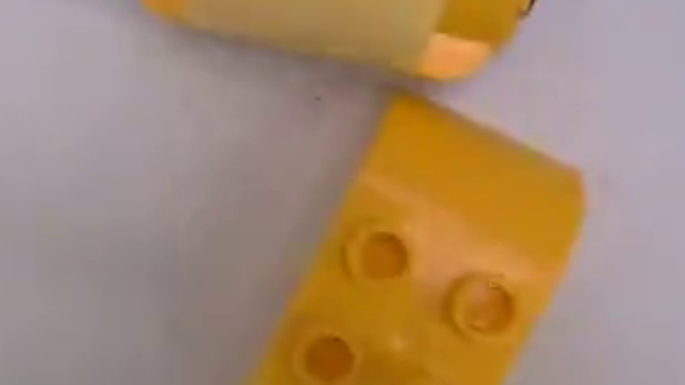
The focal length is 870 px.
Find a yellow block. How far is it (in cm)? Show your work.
Position in the image: (428, 285)
Edges: (317, 258), (515, 359)
Size in the image = sqrt((515 - 317)**2 + (359 - 258)**2) = 222 px
Real size ~ 3.1 cm
Distance from the camera = focal length * real size / size in the image = 870 * 3.1 / 222 = 12.1 cm
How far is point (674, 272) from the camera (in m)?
0.140
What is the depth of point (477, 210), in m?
0.120
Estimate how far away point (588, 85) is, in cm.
13.7
